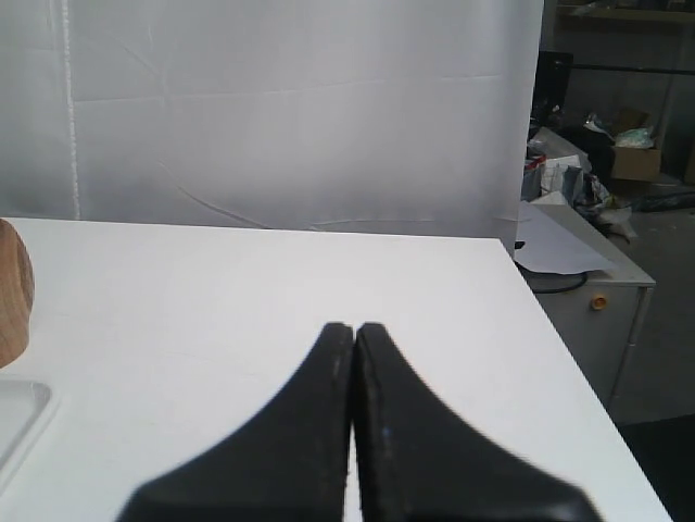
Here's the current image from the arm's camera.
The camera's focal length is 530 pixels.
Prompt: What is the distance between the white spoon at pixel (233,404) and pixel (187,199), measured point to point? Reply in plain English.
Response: I can't spot any white spoon.

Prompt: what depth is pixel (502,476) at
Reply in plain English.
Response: About 6.0 centimeters.

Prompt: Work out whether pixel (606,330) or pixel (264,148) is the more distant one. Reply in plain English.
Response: It would be pixel (606,330).

